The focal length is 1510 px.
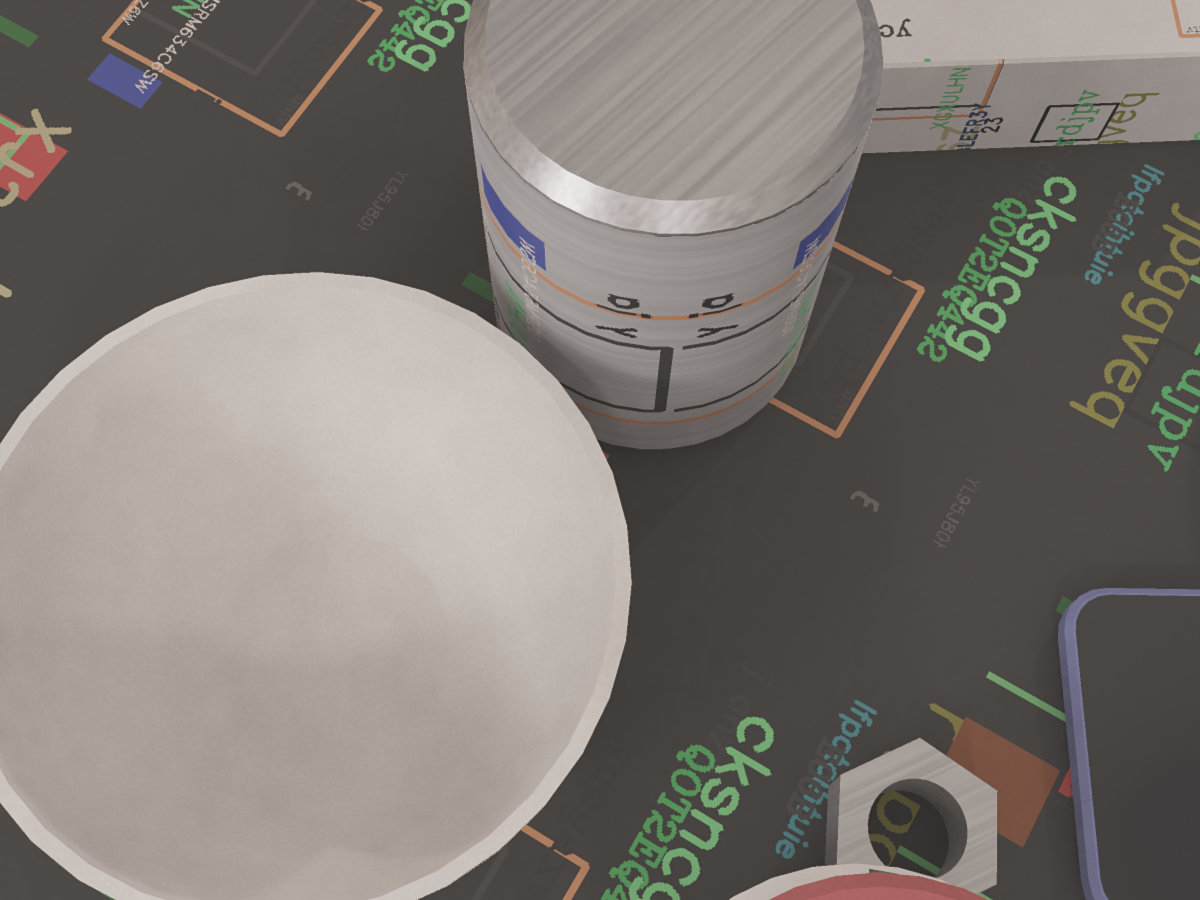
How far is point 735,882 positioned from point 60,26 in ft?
0.898

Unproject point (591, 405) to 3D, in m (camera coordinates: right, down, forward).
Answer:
(-0.002, -0.010, 0.330)

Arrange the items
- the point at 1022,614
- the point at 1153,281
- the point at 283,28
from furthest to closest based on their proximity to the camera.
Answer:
the point at 283,28 > the point at 1153,281 > the point at 1022,614

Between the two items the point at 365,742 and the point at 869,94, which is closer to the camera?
the point at 869,94

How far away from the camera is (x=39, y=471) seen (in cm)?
30.3

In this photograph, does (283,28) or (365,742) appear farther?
(283,28)

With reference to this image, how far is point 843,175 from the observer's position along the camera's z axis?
264mm

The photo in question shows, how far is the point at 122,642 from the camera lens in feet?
1.056

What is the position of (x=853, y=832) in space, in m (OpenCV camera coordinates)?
(0.051, 0.077, 0.305)

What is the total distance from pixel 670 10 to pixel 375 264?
0.423ft

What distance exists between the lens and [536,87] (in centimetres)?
25.8

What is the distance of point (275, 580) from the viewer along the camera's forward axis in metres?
0.336

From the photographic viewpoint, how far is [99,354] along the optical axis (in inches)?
11.80

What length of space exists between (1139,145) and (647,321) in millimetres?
170

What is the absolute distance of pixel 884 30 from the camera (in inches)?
13.76

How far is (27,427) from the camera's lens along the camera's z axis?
294 millimetres

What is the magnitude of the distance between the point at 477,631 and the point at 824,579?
0.079 meters
